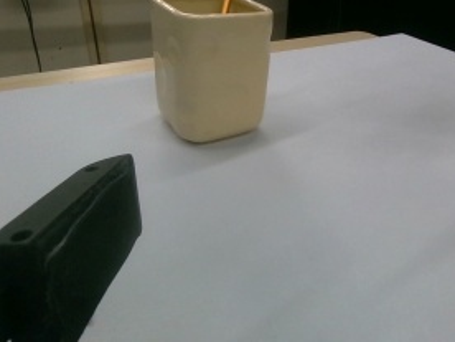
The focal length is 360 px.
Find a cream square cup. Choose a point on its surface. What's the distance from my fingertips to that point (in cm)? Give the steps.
Where the fingertips would meet: at (301, 167), depth ≈ 11.4 cm
Cream square cup: at (210, 43), depth ≈ 26.0 cm
Forward = object depth − fingertip depth = 26.0 − 11.4 = 14.6 cm
Right of the fingertips ≈ -5.4 cm
Down from the fingertips ≈ -8.0 cm
Total distance = √(forward² + right² + down²) = √(14.6² + (-5.4)² + (-8.0)²) = 17.5 cm
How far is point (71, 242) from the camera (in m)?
0.063
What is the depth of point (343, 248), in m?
0.226
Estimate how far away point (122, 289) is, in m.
0.187
